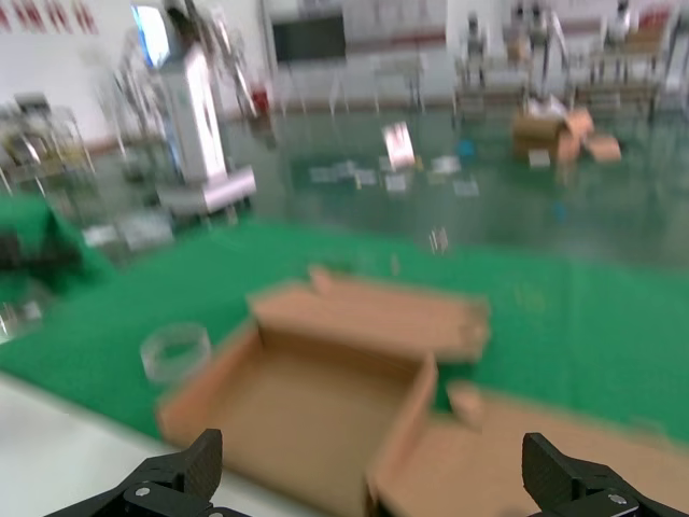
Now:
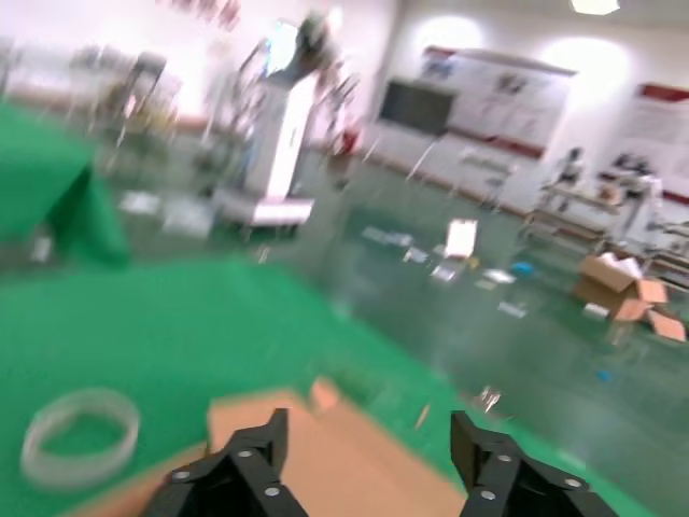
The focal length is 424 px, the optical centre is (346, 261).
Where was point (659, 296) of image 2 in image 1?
[588, 128]
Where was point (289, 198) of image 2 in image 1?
[230, 174]
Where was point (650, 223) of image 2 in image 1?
[563, 64]
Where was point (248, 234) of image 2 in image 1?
[208, 221]
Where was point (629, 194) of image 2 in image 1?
[535, 43]
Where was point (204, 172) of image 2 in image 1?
[139, 185]
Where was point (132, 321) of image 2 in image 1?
[163, 288]
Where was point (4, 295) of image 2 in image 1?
[62, 307]
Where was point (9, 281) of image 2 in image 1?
[58, 299]
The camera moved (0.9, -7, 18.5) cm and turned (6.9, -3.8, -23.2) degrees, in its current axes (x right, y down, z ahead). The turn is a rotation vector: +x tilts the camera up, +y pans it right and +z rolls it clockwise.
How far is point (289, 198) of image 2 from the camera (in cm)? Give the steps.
In image 1: (230, 174)
Lens distortion: small
With the camera's turn undone = (230, 174) rotated by (-6.9, 3.8, 23.2) degrees = (293, 194)
Parallax in x = 293 - 289 = 4 px, too small to triangulate
Depth by eye ≈ 337.2 cm
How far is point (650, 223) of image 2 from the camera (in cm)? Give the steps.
In image 1: (563, 64)
Lens distortion: small
With the camera's turn undone = (563, 64) rotated by (-6.9, 3.8, 23.2) degrees = (642, 221)
Parallax in x = 642 - 650 = -8 px, too small to triangulate
Depth by eye ≈ 560.9 cm
